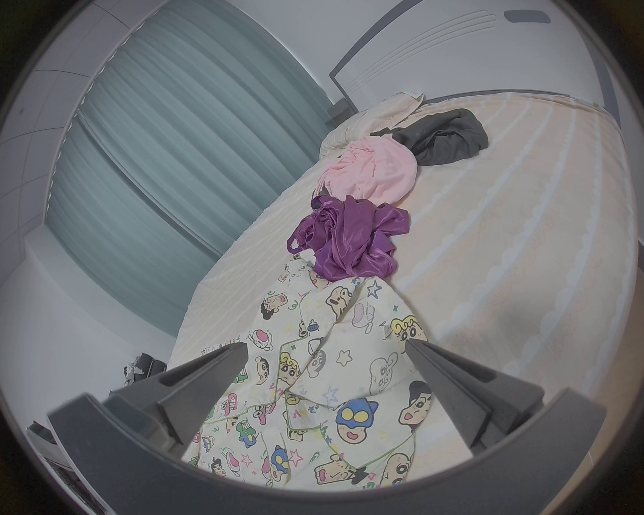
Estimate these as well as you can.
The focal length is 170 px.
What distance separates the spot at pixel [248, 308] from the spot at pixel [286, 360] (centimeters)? 25.8 centimeters.
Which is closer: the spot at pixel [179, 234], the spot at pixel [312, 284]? The spot at pixel [312, 284].
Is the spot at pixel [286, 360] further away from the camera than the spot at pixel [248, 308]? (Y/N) N.
